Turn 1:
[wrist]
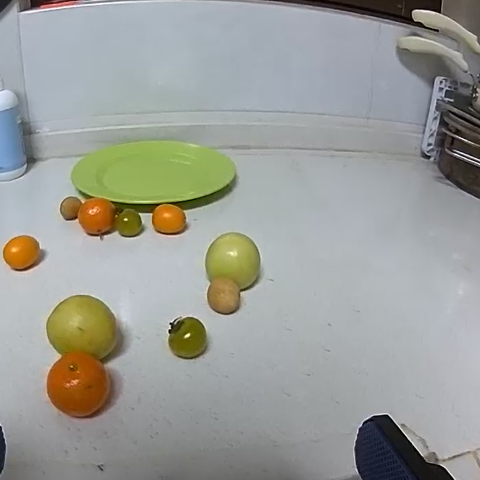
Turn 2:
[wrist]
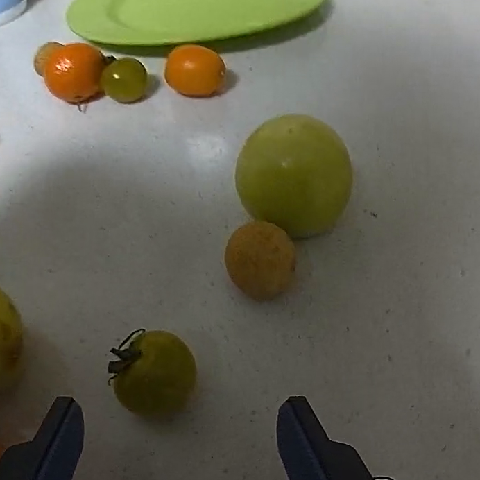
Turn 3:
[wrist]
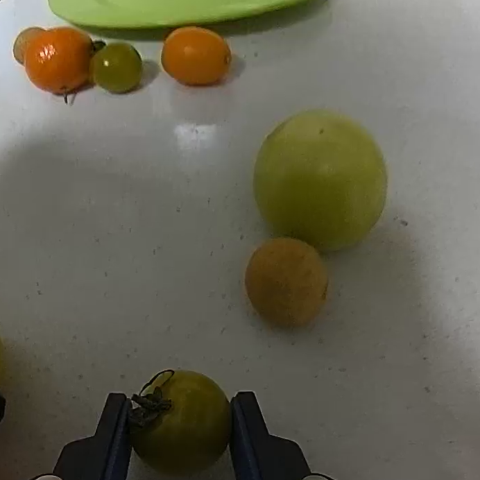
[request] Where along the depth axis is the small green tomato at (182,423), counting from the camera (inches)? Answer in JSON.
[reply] {"result_in": 4.1}
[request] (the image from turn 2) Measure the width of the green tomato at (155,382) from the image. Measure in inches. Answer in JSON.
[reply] {"result_in": 1.2}
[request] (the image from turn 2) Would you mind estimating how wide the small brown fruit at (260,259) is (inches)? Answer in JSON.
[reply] {"result_in": 1.2}
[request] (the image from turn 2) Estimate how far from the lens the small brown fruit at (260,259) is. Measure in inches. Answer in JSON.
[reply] {"result_in": 6.0}
